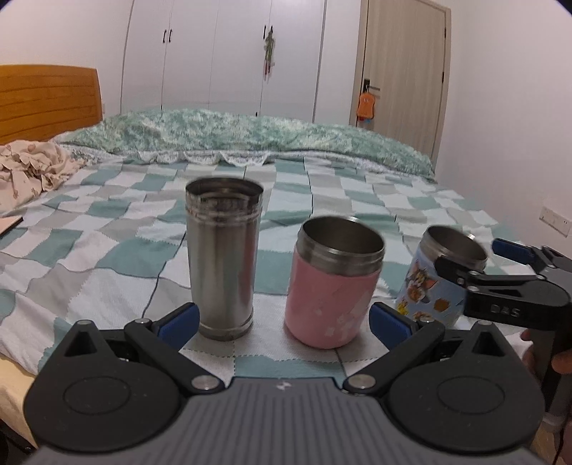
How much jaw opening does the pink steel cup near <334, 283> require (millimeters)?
Approximately 75 millimeters.
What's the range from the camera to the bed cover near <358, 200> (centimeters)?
Approximately 69.0 centimeters.
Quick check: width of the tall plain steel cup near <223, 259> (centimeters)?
Approximately 5.9 centimeters.
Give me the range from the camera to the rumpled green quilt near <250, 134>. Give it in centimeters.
Approximately 101.3 centimeters.
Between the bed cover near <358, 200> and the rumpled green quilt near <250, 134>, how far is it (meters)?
Approximately 0.561 meters.
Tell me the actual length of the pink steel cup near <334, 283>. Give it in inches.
Approximately 5.2 inches.
